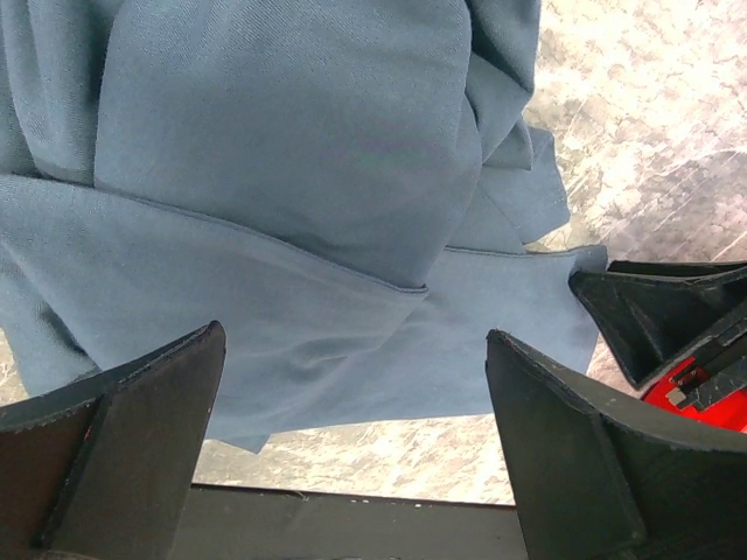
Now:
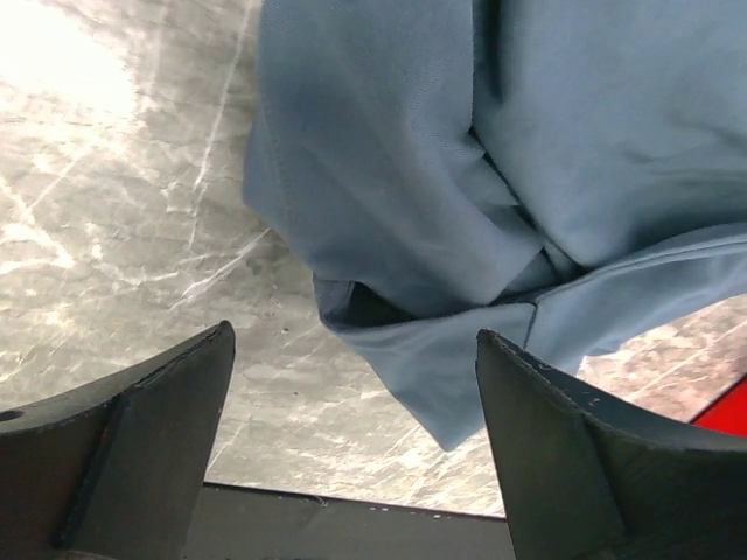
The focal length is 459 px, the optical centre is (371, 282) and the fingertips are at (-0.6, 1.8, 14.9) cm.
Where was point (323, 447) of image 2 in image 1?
[297, 440]
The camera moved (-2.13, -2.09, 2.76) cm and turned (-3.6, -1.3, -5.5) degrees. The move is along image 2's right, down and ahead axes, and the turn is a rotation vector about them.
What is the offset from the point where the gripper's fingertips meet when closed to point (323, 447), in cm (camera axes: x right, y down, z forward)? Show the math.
Match in image 1: (297, 440)
Lens distortion: small
Corrected for the turn = (297, 440) rotated by (3.6, 1.3, 5.5) degrees = (296, 401)
Disparity in y = 401 − 447 = -46 px
Pixels from centre = 401 − 282 = 119 px
Depth = (focal length × move down − pixels from centre × move ahead) / disparity = (459 × (-2.09) − 119 × 2.76) / (-46) = (-959.31 − 328.44) / (-46) = -1287.75 / (-46) = 28.0 cm
Right of the camera = (x − centre x) × depth / focal length = (323 − 371) × 28.0 / 459 = -2.9 cm
Down from the camera = (y − centre y) × depth / focal length = (447 − 282) × 28.0 / 459 = 10.1 cm
From the fingertips = (right, down, depth) − fingertips = (-2.9, 10.1, 28.0) − (-0.6, 1.8, 14.9) = (-2.3, 8.3, 13.1) cm
Between the fingers? no
